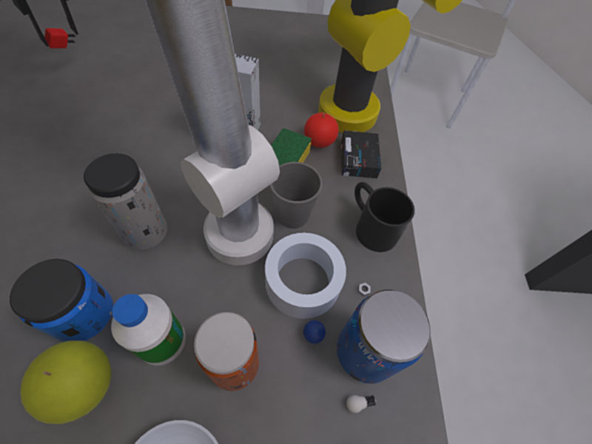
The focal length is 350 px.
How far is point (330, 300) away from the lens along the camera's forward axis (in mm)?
450

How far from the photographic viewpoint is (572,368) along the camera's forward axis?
4.368 ft

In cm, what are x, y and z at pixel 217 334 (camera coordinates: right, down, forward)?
(-7.7, 11.1, 34.3)

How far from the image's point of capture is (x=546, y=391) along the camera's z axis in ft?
4.202

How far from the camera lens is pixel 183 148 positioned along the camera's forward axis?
635 mm

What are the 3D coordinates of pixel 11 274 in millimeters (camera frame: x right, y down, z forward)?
(-397, 74, 488)

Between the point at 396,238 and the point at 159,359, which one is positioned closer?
the point at 159,359

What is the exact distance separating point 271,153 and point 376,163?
0.268 meters

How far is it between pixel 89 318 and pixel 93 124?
401 mm

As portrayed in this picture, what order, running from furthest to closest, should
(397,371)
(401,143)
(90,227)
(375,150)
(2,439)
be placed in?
(401,143) > (375,150) > (90,227) > (2,439) > (397,371)

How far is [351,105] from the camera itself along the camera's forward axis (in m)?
0.651

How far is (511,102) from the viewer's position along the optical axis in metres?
2.187

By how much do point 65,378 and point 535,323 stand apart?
1.627 metres

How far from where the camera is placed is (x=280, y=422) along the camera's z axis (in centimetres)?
41.3

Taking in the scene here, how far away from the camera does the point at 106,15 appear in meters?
0.850

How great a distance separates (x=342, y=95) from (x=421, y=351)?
1.540 feet

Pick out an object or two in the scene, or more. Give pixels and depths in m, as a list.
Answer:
- ball (314, 331): 0.443 m
- cup (295, 189): 0.559 m
- mug (385, 210): 0.560 m
- jar (383, 337): 0.348 m
